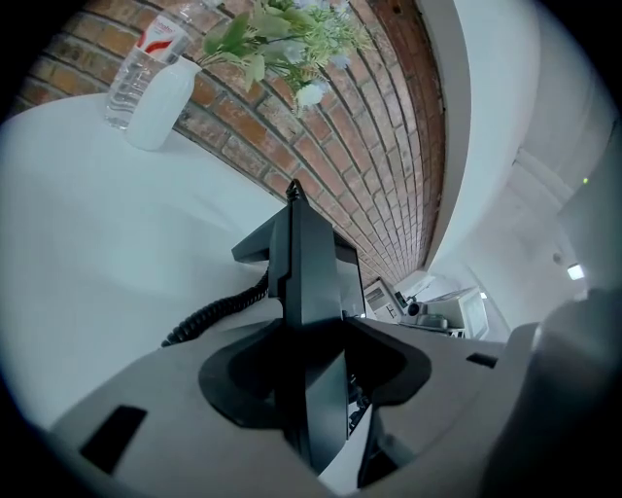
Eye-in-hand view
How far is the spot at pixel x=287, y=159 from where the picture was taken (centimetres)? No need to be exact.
34
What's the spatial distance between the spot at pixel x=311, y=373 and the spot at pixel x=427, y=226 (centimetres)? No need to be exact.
137
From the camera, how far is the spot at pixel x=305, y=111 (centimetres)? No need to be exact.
27
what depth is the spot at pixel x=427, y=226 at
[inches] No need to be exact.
40
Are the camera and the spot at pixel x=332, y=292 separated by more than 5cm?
Yes.
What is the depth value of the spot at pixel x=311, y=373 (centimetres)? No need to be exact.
8
